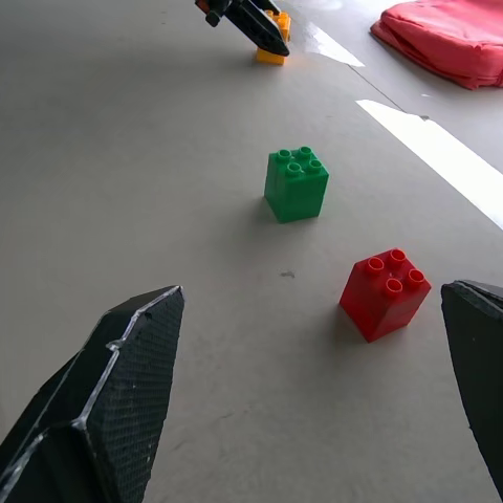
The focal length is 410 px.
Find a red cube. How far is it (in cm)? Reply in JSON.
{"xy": [386, 290], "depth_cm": 20.2}
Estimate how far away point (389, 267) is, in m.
0.217
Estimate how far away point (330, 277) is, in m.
0.256
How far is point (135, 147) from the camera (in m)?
0.322
